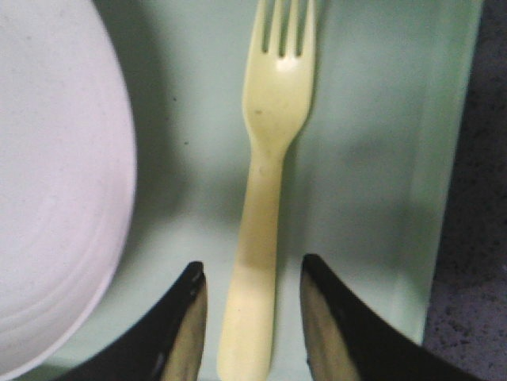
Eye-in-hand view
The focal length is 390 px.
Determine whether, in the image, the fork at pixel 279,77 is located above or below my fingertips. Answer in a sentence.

In the image, the fork at pixel 279,77 is above the fingertips.

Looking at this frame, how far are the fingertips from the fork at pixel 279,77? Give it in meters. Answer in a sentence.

From the end effector fingertips to the fork at pixel 279,77 it is 0.075 meters.

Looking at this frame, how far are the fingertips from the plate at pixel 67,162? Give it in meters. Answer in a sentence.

From the end effector fingertips to the plate at pixel 67,162 it is 0.094 meters.

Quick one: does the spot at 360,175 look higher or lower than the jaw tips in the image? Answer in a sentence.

In the image, the spot at 360,175 appears higher than the jaw tips.

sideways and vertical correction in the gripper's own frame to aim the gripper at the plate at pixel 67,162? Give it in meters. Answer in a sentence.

The gripper should go 0.076 meters to the left and 0.023 meters up.

